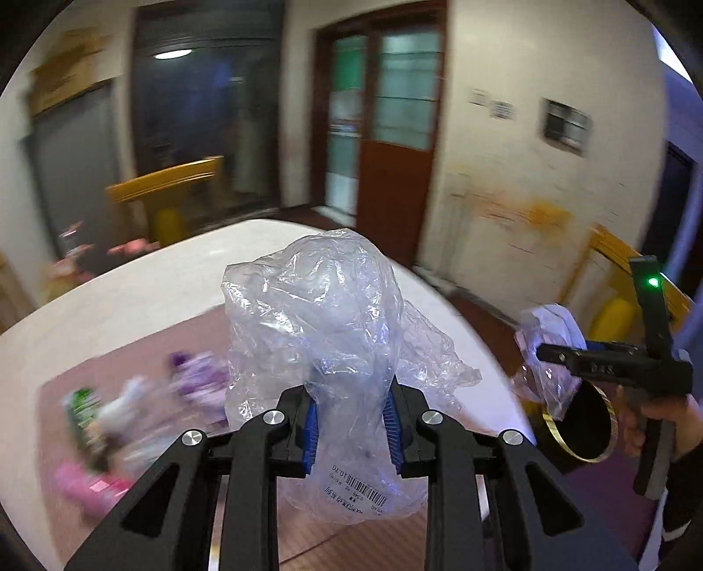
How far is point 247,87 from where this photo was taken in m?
1.938

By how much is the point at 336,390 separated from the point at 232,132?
2905 mm

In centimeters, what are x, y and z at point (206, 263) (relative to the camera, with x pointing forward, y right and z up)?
(55.7, -32.9, 7.6)

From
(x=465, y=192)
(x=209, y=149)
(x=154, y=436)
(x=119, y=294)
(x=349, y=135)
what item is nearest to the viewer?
(x=154, y=436)

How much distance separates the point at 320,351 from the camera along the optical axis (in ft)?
0.334

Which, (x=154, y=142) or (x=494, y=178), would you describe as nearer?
(x=494, y=178)

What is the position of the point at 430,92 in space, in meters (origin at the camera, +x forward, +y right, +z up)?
(1.486, 0.587, 1.485)

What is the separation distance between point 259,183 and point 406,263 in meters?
1.851

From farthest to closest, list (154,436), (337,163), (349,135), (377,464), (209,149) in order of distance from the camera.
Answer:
(337,163), (349,135), (209,149), (154,436), (377,464)

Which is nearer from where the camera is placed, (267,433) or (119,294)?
(267,433)

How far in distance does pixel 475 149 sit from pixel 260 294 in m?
1.672

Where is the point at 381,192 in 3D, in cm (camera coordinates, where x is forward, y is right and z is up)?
(205.1, 25.4, 83.3)

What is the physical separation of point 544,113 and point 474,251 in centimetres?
101.1

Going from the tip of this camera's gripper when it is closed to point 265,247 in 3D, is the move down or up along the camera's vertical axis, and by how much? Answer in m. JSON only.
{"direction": "up", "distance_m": 0.151}

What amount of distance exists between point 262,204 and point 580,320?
311.1cm

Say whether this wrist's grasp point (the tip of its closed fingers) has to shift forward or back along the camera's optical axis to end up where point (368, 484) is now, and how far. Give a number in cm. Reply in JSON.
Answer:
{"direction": "back", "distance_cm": 2.2}

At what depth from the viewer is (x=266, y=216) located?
8.923 ft

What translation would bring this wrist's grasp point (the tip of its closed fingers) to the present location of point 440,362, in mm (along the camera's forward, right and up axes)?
(19, 53, -4)

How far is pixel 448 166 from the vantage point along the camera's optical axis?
1.502 metres

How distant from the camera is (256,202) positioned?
2824 millimetres

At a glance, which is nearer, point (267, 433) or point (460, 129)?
point (267, 433)

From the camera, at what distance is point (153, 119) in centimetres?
149.3

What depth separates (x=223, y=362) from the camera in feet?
1.098

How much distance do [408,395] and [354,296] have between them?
0.046 m

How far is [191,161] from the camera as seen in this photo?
203.7cm

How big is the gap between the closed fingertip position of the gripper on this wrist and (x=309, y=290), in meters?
0.044

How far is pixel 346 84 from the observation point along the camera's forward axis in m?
2.232
